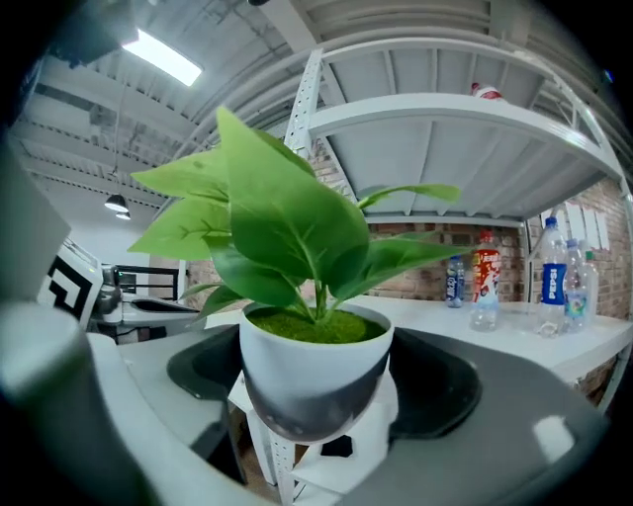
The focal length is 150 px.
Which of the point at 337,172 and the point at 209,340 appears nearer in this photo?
the point at 209,340

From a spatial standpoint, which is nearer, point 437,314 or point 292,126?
point 292,126

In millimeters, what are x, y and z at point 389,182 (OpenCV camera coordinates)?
(231, -224, 427)

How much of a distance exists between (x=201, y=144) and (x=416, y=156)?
93.82 inches

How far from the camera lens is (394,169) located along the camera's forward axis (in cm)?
36.1

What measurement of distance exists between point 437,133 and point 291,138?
302 mm

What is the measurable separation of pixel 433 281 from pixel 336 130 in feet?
2.447

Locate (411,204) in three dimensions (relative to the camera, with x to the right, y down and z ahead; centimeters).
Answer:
(40.3, -20.4, 55.9)

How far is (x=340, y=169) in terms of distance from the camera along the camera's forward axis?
0.373 metres

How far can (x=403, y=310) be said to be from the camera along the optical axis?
1.543 ft

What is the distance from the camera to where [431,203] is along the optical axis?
52.4 centimetres

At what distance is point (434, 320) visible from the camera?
0.339 meters

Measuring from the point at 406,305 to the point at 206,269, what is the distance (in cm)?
192.4

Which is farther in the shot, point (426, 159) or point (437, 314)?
point (437, 314)

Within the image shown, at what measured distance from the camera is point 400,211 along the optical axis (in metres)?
0.668

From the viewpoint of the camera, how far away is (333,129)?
0.231 m

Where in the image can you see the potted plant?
[308,325]

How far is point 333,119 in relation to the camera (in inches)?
8.39
